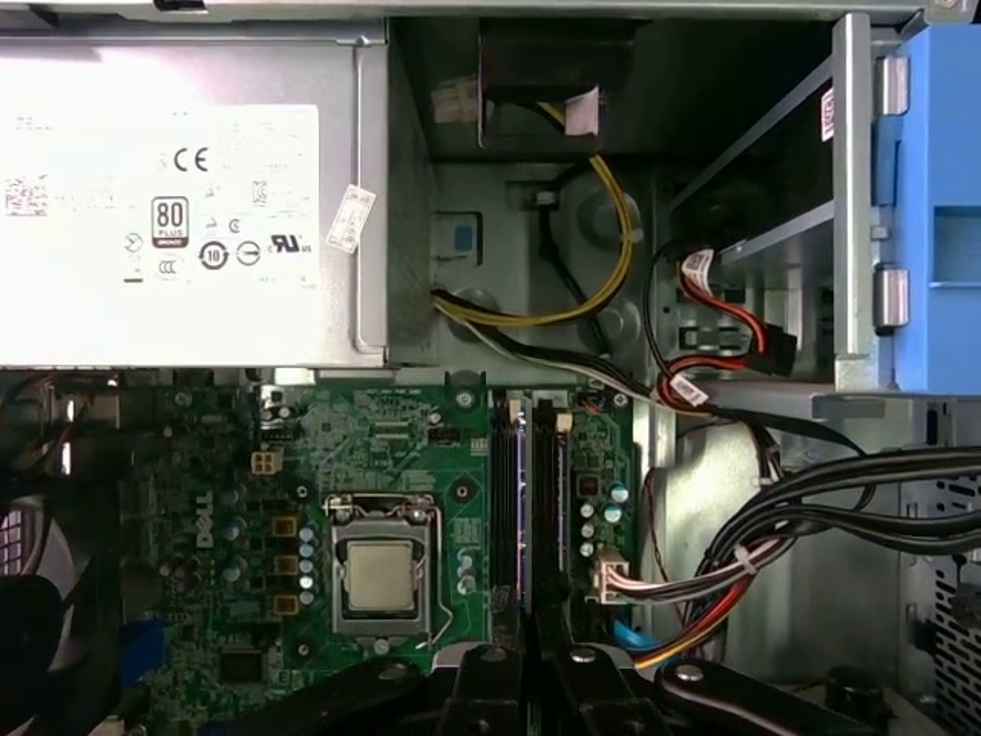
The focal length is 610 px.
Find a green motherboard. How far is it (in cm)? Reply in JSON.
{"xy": [322, 532], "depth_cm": 28.4}
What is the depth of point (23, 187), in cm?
14.2
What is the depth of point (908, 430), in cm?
24.3
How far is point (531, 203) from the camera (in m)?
0.294
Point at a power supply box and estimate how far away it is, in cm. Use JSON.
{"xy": [195, 169], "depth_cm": 14.2}
